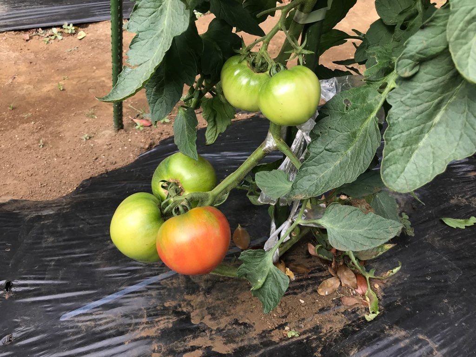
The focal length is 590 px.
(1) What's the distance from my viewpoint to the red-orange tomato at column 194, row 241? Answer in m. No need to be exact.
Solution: about 0.62 metres
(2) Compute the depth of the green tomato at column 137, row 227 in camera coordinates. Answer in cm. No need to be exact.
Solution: about 65 centimetres
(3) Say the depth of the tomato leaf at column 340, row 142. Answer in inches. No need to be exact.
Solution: about 22 inches
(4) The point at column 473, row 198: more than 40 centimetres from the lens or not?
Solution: yes
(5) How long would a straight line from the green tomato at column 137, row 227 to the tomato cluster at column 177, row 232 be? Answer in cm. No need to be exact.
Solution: about 6 centimetres
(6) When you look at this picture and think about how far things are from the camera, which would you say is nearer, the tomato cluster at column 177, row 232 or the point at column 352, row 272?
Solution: the tomato cluster at column 177, row 232
